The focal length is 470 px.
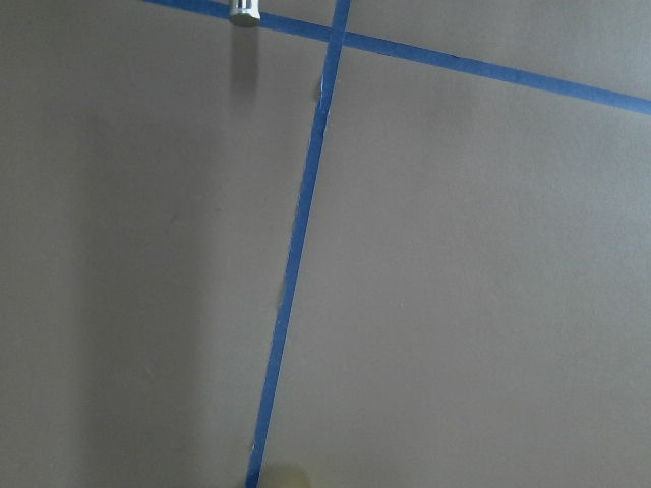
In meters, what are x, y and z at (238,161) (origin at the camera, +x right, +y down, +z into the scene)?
(-0.064, -0.059, 0.342)

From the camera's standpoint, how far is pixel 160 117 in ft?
1.09

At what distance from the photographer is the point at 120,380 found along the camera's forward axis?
358 mm

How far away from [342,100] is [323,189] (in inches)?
2.59

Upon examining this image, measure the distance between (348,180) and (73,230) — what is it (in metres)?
0.20

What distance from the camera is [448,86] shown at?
0.34 metres

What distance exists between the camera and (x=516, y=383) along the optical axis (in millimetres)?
384

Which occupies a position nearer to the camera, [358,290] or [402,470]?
[358,290]

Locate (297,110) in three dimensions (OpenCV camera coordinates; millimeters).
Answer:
(-21, -96, 340)

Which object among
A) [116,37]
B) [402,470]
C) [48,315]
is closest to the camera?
[116,37]

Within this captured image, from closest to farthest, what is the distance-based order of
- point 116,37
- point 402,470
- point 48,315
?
1. point 116,37
2. point 48,315
3. point 402,470

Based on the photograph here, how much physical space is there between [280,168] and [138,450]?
246 millimetres

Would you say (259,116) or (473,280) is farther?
(473,280)

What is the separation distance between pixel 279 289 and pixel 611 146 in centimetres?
27.8

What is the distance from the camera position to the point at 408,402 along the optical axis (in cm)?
37.9

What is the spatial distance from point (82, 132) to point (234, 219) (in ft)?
0.40

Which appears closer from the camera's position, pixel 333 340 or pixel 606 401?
pixel 333 340

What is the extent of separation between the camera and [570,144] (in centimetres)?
35.9

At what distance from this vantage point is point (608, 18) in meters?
0.35

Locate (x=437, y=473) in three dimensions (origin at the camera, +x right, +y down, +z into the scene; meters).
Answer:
(0.092, 0.192, 0.390)

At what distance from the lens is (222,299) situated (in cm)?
35.5

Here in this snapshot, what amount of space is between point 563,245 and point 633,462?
0.675 feet

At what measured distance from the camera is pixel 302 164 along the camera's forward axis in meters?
0.34
